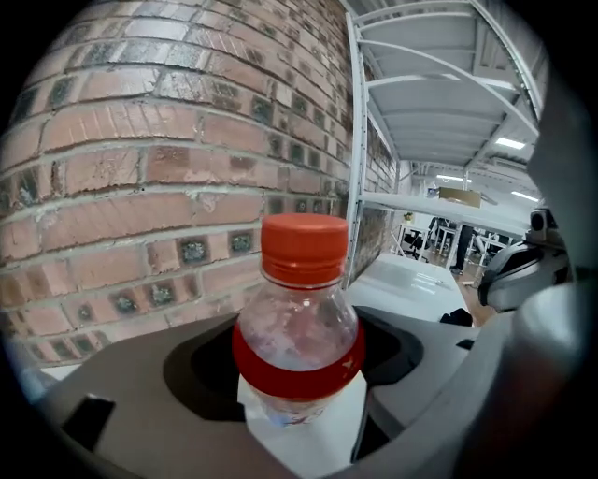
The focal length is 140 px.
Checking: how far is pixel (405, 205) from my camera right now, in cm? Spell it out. thirty-two centimetres
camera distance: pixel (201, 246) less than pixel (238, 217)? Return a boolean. true
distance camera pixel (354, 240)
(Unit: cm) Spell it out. forty-six centimetres
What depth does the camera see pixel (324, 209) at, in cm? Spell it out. forty-one centimetres
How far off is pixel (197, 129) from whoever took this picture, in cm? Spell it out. fifteen centimetres
